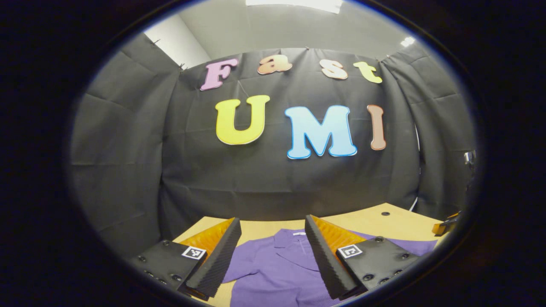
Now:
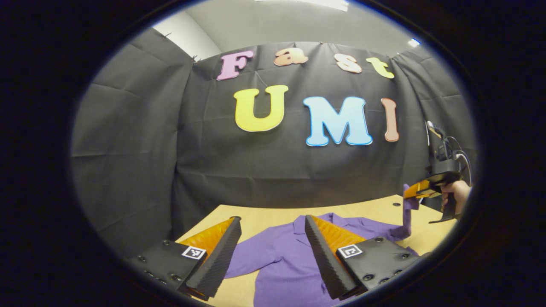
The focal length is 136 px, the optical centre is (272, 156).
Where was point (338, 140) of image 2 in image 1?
[320, 152]
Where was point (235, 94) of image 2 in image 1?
[217, 105]
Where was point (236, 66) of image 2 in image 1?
[220, 76]
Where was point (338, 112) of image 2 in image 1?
[320, 123]
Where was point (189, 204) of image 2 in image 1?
[175, 214]
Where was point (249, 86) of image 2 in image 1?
[231, 97]
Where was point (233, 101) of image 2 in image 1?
[214, 113]
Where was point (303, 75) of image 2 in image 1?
[286, 84]
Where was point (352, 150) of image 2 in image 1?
[336, 161]
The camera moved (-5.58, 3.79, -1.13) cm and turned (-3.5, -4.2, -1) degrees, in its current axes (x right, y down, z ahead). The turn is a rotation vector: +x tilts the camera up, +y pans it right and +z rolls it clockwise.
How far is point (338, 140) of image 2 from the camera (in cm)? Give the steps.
In image 1: (320, 152)
Lens distortion: too large to triangulate
Estimated depth: about 70.7 cm
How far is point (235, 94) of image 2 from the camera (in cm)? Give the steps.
In image 1: (217, 105)
Lens distortion: too large to triangulate
Estimated depth: about 87.5 cm
